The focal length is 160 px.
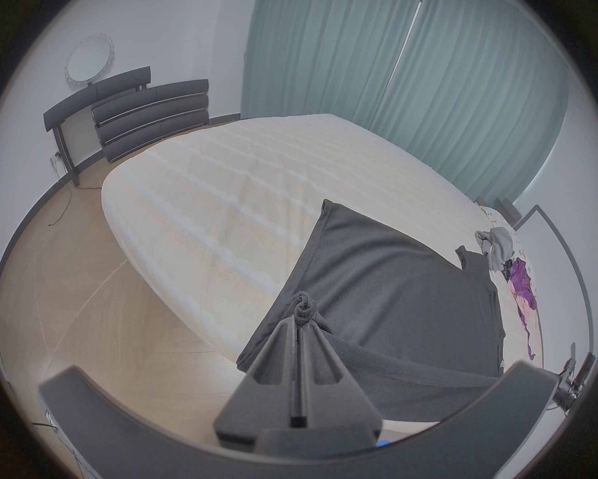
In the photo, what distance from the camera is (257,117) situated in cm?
175.9

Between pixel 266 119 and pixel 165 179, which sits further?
pixel 266 119

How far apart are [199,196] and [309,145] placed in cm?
38.8

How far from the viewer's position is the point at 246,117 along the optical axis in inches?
71.67

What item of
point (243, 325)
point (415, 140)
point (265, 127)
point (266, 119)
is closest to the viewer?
point (243, 325)

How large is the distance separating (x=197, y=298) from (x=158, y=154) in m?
0.375

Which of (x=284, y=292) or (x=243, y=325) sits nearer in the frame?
(x=243, y=325)

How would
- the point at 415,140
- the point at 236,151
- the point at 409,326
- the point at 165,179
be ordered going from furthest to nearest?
the point at 415,140
the point at 236,151
the point at 165,179
the point at 409,326

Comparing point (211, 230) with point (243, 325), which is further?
point (211, 230)

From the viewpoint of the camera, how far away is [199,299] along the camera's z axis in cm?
16.1

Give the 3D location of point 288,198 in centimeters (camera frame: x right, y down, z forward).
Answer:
(-1.7, -7.5, 28.7)

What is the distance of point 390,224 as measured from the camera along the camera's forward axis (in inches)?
12.51

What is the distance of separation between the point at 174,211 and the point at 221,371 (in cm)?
49.9

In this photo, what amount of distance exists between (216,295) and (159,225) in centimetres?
14.5

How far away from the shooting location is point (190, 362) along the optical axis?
1.254 ft

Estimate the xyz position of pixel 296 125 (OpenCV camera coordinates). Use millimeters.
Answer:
(-6, -499, 616)

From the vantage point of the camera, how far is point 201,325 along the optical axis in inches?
6.13

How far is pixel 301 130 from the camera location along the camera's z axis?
1.887 ft

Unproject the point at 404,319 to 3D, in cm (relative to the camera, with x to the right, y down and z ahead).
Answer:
(14.8, 11.2, 18.6)

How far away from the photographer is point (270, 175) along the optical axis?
32.0cm

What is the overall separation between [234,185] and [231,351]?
10.19 inches

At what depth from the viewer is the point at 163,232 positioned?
19.1cm

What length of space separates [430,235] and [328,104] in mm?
1664
